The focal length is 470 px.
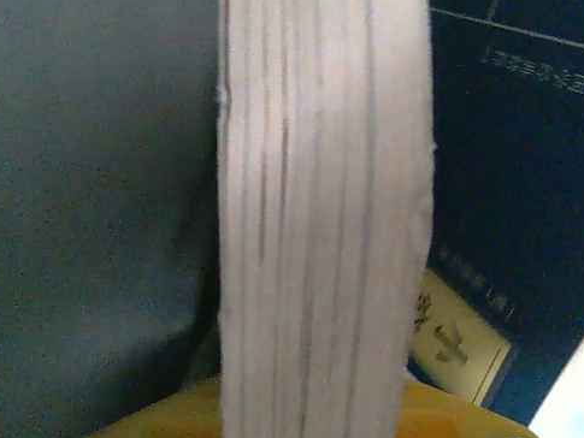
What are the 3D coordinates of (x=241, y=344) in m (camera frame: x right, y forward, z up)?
(-0.006, 0.052, -0.014)

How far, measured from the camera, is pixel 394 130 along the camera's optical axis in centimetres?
4.9

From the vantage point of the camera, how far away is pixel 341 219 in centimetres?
5.0

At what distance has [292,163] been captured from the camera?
0.049 meters

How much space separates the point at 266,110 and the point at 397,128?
0.045ft

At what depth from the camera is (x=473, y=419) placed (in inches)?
2.68

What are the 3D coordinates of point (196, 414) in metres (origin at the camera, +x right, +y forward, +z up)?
(-0.014, 0.072, -0.030)

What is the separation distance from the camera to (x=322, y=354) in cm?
5.2

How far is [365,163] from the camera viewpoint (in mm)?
49

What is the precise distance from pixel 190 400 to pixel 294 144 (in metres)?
0.049

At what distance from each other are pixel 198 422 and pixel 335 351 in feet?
0.104

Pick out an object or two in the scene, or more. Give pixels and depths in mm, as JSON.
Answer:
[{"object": "book", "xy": [323, 161], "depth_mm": 49}]

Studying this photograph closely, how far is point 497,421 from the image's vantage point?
6.8 centimetres

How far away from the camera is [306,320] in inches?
2.03
